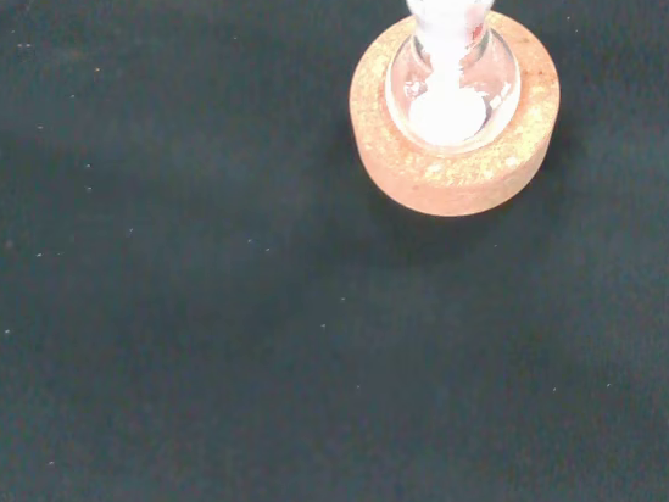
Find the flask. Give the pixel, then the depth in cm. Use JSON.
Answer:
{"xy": [456, 82], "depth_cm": 25.9}

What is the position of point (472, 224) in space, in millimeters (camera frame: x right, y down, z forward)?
(55, -10, 295)

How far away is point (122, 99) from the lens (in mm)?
338

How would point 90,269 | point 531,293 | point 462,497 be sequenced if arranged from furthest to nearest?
point 90,269 > point 531,293 > point 462,497

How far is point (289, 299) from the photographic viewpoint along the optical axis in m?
0.295

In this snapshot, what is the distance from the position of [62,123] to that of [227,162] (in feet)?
0.263

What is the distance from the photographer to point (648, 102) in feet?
0.990

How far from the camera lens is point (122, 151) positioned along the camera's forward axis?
1.078 feet

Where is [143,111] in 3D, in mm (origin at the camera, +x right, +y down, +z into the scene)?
(-85, -62, 334)

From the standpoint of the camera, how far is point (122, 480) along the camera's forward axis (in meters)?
0.280

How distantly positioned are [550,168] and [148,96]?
17.8cm

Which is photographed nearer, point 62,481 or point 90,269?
point 62,481

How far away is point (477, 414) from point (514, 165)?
0.092 m

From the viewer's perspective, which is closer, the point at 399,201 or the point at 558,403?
the point at 558,403

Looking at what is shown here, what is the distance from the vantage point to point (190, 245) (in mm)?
309

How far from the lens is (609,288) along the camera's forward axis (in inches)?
10.98

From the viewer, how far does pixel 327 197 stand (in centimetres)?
30.7

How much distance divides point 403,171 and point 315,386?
0.088 meters
